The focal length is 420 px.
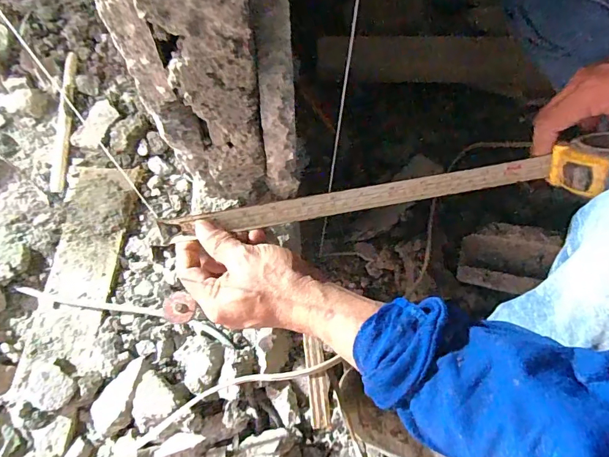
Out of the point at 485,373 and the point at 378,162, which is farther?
the point at 378,162

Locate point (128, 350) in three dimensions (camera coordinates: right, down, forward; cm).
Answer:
(-25.2, 17.4, 60.9)

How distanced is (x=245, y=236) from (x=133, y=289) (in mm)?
376

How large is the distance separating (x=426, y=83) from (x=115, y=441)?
2.391ft

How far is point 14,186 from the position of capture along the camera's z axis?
73.9 centimetres

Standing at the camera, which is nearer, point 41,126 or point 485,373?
point 485,373

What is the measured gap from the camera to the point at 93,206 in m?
0.687

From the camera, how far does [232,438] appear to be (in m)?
0.542

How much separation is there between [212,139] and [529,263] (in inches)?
18.51

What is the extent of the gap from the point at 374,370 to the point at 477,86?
0.620 m

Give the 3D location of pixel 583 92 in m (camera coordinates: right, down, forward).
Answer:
(0.208, -0.101, 0.310)

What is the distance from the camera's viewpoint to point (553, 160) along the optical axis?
1.140 feet

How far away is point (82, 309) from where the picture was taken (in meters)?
0.636

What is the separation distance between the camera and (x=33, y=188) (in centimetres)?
73.4

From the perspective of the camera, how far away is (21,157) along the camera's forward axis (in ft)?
2.510

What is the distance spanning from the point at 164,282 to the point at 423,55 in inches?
22.47

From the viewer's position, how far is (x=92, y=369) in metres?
0.601

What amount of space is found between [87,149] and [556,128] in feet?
2.397

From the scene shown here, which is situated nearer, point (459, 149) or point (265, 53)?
point (265, 53)

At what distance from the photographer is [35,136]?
2.557ft

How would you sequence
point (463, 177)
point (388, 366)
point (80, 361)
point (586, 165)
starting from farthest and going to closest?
point (80, 361) > point (463, 177) > point (586, 165) > point (388, 366)

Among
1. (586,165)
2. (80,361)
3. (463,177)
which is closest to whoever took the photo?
(586,165)

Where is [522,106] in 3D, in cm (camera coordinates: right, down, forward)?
(36.9, -20.7, 70.6)
